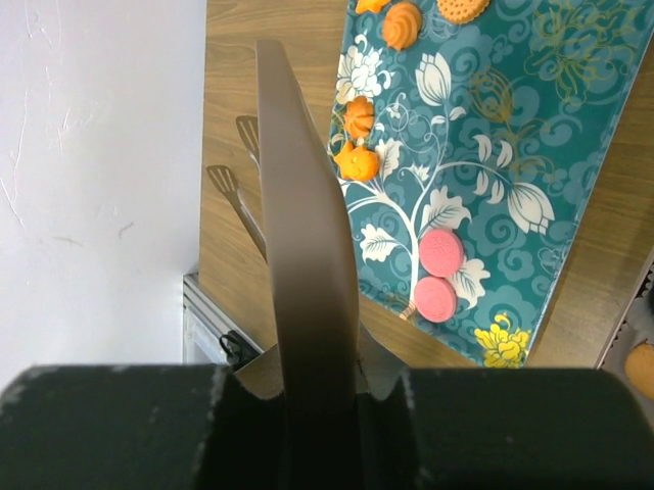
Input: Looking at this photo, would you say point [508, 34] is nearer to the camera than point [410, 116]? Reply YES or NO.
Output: YES
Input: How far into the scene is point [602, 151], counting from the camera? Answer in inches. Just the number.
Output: 10.4
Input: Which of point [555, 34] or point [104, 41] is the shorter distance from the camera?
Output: point [555, 34]
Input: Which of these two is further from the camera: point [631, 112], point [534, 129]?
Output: point [534, 129]
